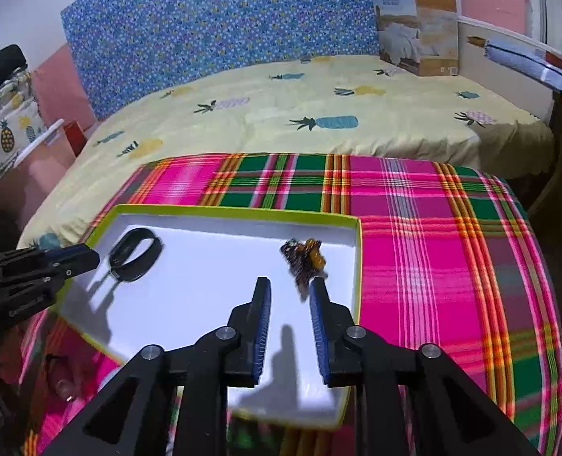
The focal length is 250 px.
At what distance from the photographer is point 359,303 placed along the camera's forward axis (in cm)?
14.0

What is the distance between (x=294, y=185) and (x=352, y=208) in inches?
2.89

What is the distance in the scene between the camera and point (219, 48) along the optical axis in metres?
1.000

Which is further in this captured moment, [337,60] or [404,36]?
[337,60]

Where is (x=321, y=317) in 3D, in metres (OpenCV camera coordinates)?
(0.016, 0.035, 0.090)

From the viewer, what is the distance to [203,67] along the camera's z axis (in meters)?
1.060

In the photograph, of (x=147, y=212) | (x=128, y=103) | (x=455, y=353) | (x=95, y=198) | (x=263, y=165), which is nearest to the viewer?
(x=455, y=353)

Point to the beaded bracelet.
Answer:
[304,259]

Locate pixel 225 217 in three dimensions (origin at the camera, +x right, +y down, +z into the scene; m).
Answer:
(-0.051, -0.009, 0.223)

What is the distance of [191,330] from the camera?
172 millimetres

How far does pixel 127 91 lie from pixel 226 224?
4.473 feet

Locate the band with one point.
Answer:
[135,255]

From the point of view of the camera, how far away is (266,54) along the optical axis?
1073 mm

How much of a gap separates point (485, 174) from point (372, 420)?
13.30 inches

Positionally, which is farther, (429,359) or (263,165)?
(263,165)

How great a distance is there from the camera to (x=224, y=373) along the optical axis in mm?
64

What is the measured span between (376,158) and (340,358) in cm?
27.8

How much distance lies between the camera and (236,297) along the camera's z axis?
19.0cm

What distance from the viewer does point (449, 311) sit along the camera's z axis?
150 mm
